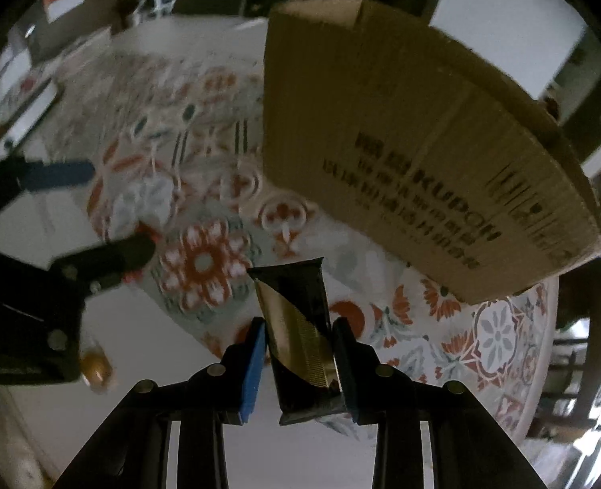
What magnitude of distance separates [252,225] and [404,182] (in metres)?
0.121

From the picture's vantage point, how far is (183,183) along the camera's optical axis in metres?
0.207

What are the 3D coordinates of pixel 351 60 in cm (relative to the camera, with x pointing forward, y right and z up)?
(8.7, 2.3, 8.4)

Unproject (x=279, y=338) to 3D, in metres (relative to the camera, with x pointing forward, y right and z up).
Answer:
(0.108, -0.010, -0.043)

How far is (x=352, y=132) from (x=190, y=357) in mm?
180

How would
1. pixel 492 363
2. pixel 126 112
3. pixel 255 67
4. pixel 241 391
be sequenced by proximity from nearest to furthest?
pixel 241 391
pixel 492 363
pixel 126 112
pixel 255 67

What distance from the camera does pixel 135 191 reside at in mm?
199

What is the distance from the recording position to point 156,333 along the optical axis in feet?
0.505

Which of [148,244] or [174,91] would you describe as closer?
[148,244]

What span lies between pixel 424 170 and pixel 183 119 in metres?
0.267

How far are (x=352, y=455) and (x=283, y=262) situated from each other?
163mm

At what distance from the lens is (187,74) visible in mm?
293

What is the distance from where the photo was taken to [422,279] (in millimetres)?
196

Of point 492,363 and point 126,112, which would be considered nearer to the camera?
point 492,363

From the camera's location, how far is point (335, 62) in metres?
0.092

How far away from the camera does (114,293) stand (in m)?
0.160

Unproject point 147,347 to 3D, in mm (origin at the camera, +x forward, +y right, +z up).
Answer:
(148, -116, -76)

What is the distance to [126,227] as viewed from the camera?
0.604 feet

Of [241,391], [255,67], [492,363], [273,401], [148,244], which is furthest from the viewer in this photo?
[255,67]

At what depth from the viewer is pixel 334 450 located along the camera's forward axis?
0.133 meters

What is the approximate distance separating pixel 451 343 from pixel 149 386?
22.0 cm

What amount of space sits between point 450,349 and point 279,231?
182 millimetres
